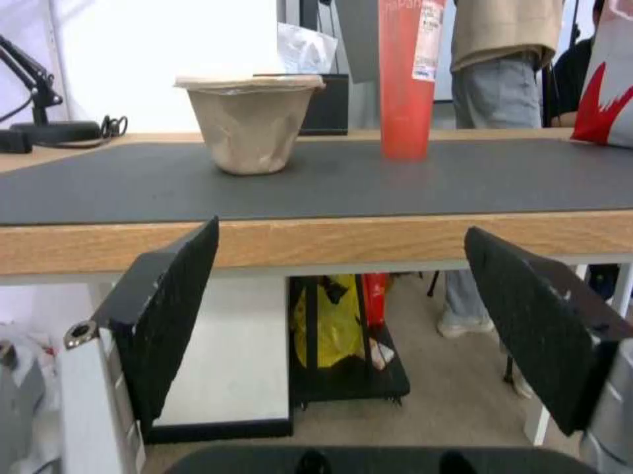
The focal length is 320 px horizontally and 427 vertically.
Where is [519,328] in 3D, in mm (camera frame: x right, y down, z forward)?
(62, 20, 97)

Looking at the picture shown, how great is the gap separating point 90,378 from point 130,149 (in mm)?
515

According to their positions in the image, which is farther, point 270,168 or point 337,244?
point 270,168

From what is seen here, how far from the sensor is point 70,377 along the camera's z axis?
6.9 centimetres

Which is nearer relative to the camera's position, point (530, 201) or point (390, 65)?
point (530, 201)

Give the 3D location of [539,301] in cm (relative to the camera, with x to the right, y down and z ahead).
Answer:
(6.2, 1.3, 8.8)

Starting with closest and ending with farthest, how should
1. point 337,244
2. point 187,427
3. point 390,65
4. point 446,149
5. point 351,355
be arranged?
point 337,244
point 390,65
point 446,149
point 187,427
point 351,355

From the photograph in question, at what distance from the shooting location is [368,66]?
199.4 centimetres

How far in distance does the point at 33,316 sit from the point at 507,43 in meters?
1.58

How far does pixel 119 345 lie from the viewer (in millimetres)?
81

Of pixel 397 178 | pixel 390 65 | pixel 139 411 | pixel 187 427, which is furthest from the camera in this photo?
pixel 187 427

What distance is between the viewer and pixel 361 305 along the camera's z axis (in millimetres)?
1241

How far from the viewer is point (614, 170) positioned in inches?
13.34

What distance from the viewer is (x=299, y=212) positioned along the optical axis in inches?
9.10

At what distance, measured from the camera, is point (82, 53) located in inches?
30.73

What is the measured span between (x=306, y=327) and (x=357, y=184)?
93.4 centimetres

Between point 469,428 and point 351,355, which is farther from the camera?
point 351,355

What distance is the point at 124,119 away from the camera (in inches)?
29.21

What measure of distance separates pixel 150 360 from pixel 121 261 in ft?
0.51

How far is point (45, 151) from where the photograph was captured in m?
0.49

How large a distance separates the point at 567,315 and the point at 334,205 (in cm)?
17.5

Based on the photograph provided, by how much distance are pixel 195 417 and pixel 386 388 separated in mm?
668

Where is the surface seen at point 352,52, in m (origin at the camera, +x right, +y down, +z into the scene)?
(0.232, -0.896, 2.055)
